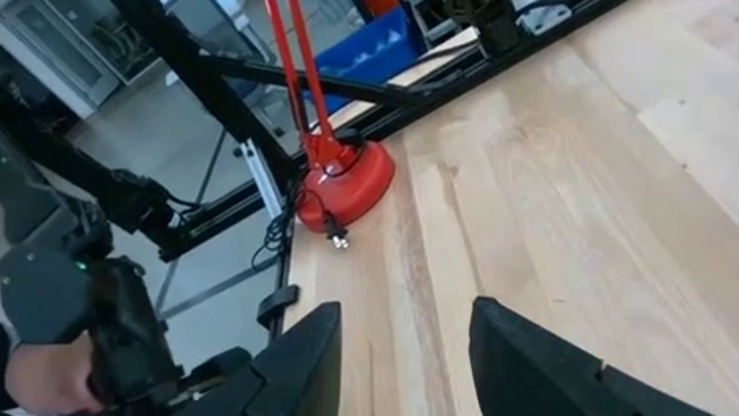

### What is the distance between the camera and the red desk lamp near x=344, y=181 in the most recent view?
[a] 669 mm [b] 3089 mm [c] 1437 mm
[a]

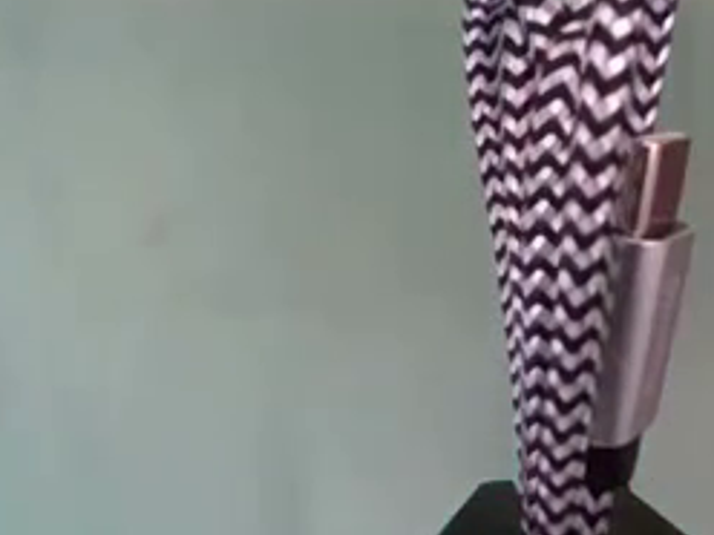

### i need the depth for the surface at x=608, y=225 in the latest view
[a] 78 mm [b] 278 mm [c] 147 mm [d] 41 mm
[a]

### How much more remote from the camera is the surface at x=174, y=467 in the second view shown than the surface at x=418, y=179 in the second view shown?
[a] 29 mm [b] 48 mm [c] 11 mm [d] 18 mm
[a]

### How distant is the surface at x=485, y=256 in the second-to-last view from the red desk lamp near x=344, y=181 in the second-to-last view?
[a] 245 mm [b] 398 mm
[a]

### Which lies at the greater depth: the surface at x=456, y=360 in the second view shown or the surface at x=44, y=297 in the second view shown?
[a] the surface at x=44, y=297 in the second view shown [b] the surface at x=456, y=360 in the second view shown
[a]

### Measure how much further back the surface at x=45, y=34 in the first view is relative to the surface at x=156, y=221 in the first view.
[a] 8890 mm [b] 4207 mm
[b]

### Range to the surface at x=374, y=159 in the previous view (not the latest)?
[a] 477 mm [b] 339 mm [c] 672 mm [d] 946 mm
[c]

